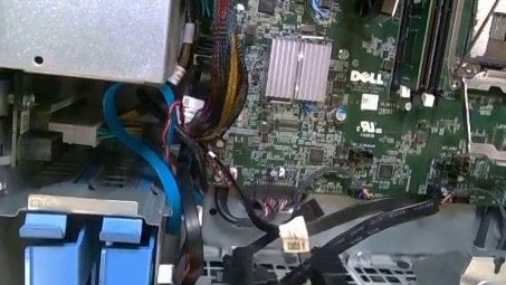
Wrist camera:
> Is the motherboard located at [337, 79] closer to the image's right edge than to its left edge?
yes
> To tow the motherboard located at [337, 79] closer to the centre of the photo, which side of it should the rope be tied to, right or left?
left
